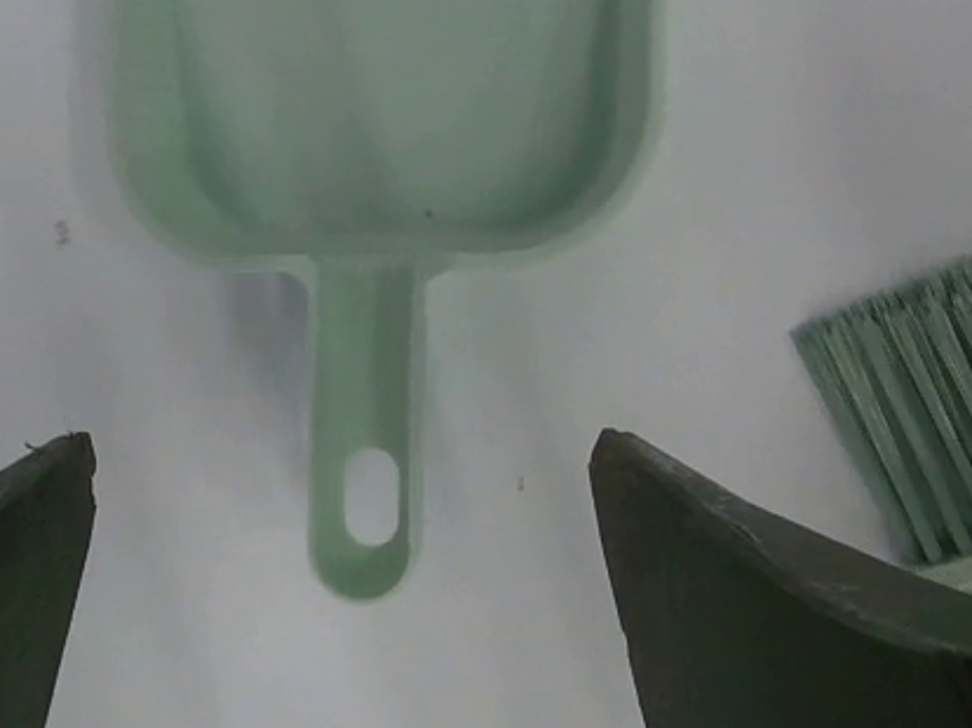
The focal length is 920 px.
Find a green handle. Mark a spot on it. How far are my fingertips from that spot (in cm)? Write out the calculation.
Where the fingertips would meet: at (341, 433), depth ≈ 14.9 cm
Green handle: at (369, 311), depth ≈ 24.9 cm
Ahead = object depth - fingertip depth = 24.9 - 14.9 = 10.0 cm
Right of the fingertips ≈ 0.6 cm
Down from the fingertips ≈ -2.1 cm
Straight-line distance = sqrt(ahead^2 + right^2 + down^2) = sqrt(10.0^2 + 0.6^2 + (-2.1)^2) = 10.2 cm
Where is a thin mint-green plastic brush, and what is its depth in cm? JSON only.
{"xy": [952, 376], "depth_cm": 21.2}
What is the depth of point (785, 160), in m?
0.217
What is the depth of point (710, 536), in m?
0.101
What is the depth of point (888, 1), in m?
0.206
